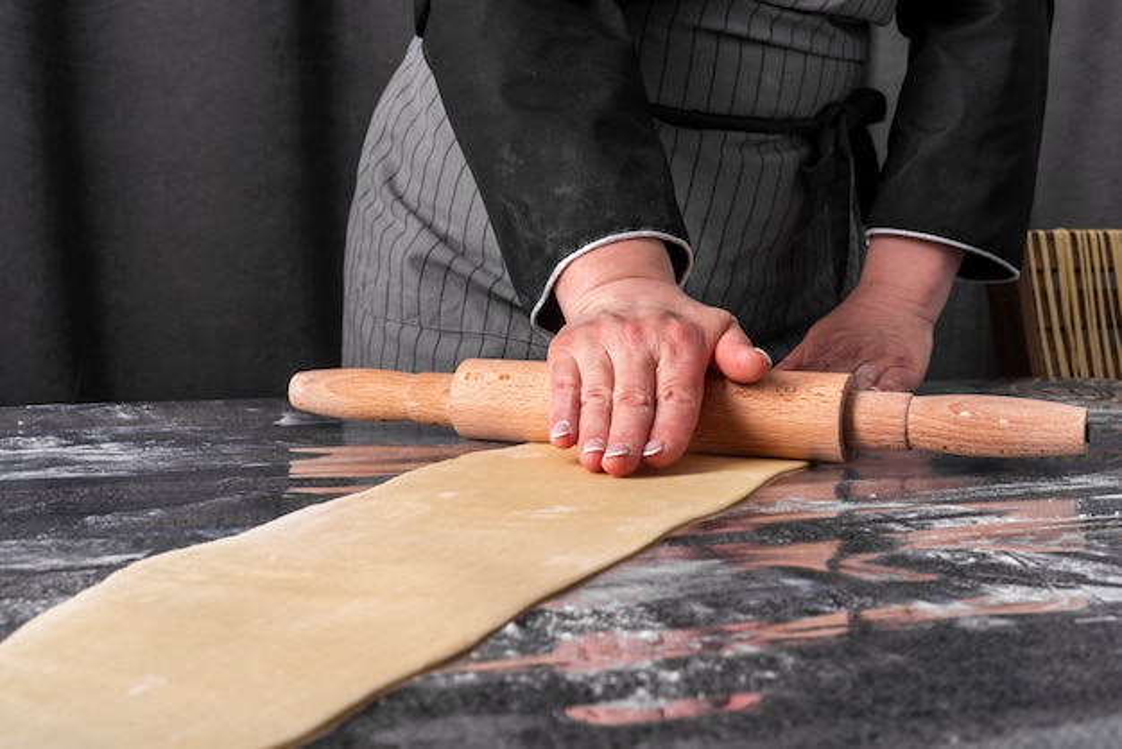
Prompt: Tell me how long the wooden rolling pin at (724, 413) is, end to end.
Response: I'd guess 0.430 m.

